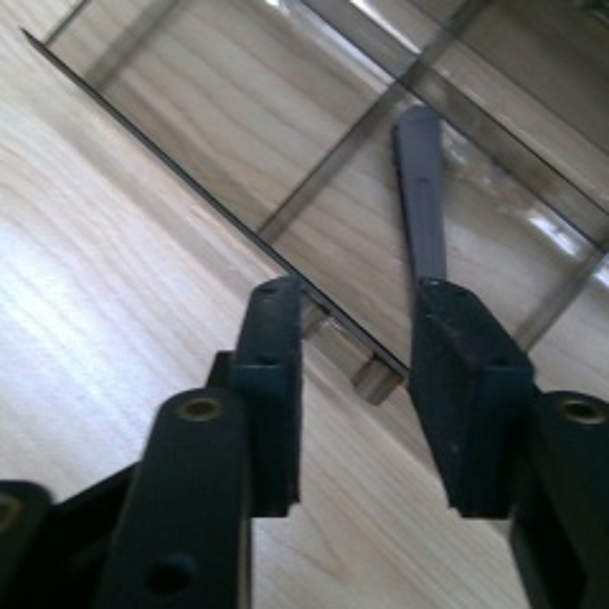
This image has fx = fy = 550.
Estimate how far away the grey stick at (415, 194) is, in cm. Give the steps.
Physical size ≈ 1.2 cm
Edge pixels: (401, 196), (442, 193)
Apparent size = √((442 − 401)² + (196 − 193)²) = 41 px
Depth = focal length × physical size / apparent size = 550 × 1.2 / 41 = 16.1 cm
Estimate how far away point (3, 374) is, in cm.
16.2
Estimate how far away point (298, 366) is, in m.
0.079
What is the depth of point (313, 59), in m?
0.168
